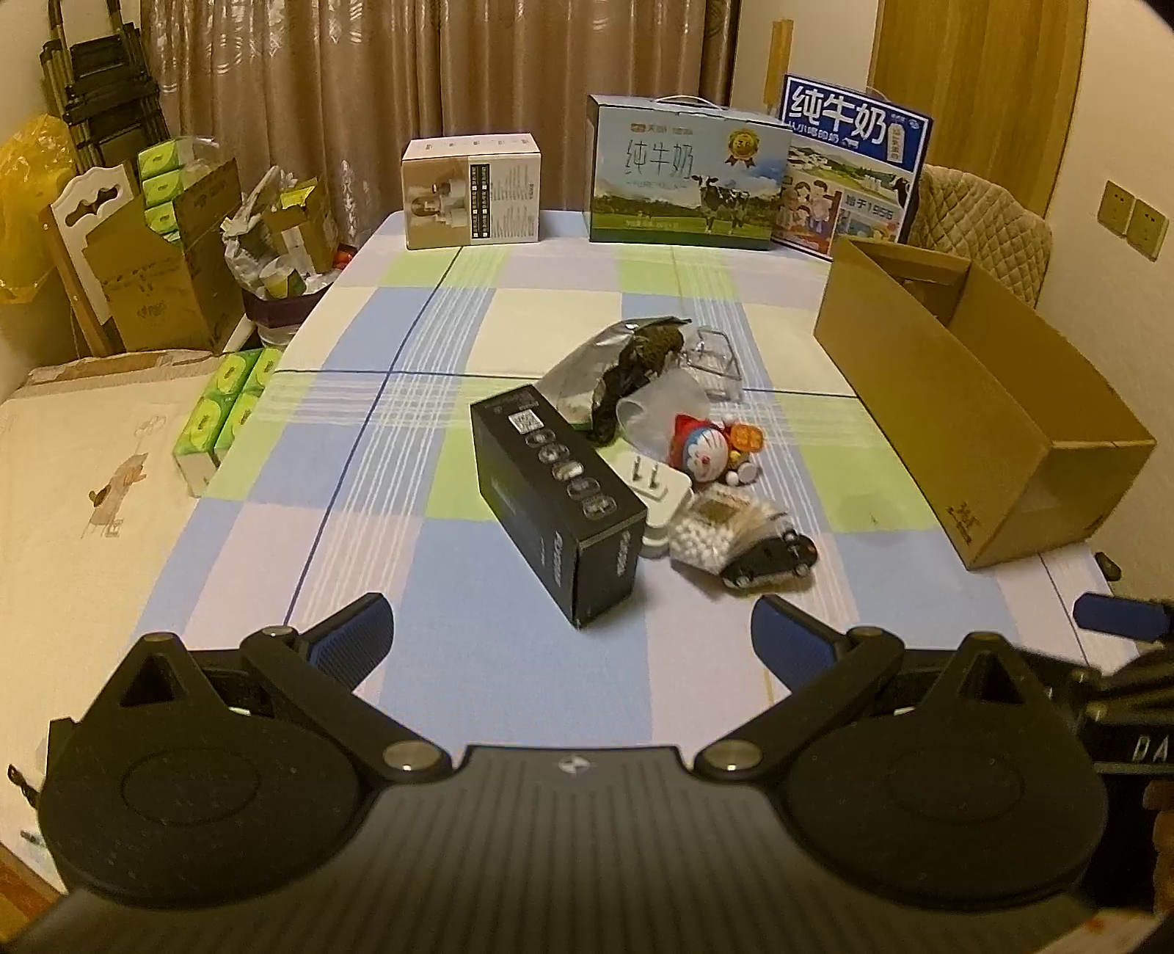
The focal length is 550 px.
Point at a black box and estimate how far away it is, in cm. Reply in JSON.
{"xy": [558, 507], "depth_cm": 27.4}
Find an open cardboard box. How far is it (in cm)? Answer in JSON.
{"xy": [976, 412], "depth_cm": 32.3}
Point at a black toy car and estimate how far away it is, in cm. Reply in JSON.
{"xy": [771, 562], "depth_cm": 32.4}
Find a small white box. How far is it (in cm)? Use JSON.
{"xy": [470, 191], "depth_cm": 63.5}
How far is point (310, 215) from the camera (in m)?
0.992
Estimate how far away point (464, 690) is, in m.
0.279
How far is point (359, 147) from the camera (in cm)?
136.5
